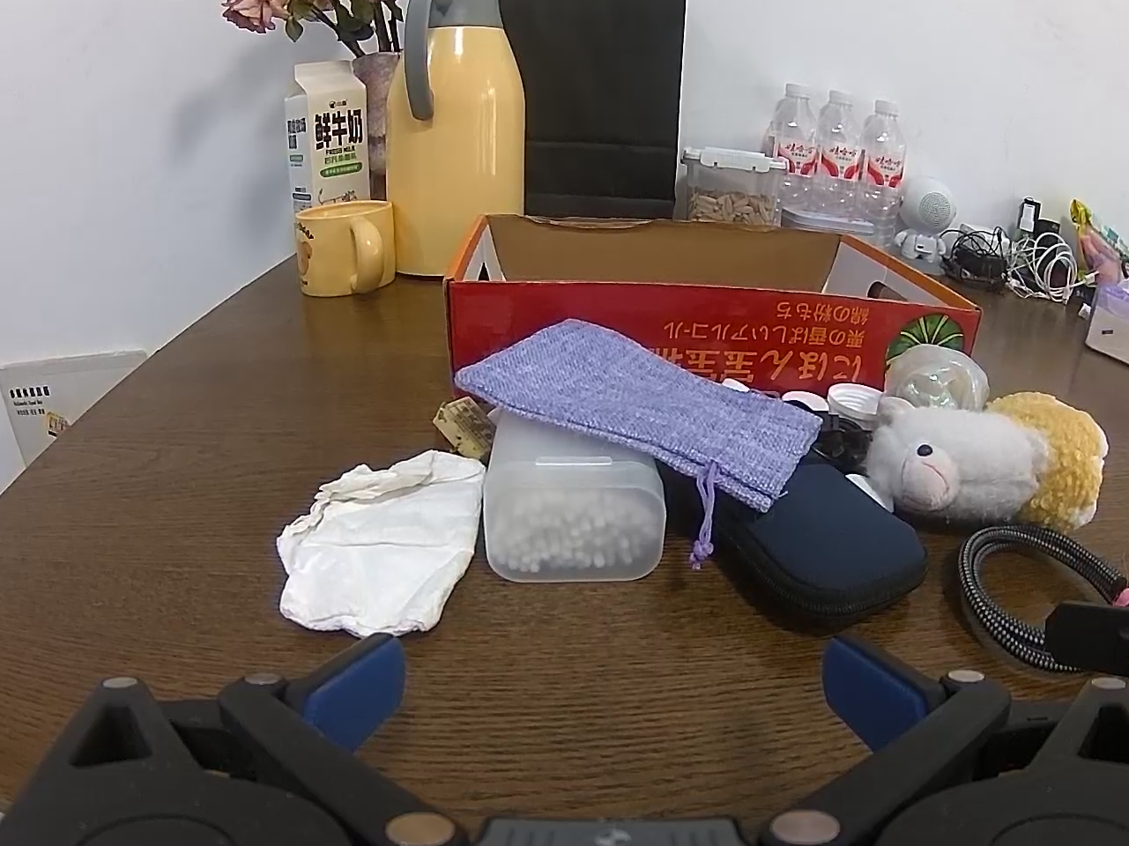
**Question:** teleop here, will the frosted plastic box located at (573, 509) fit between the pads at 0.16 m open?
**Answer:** Yes

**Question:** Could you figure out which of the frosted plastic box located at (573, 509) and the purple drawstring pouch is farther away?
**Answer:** The purple drawstring pouch

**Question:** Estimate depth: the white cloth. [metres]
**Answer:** Roughly 0.237 m

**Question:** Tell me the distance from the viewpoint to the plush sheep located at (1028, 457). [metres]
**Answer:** Roughly 0.251 m

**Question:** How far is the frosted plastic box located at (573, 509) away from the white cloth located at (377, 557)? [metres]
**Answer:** Roughly 0.077 m

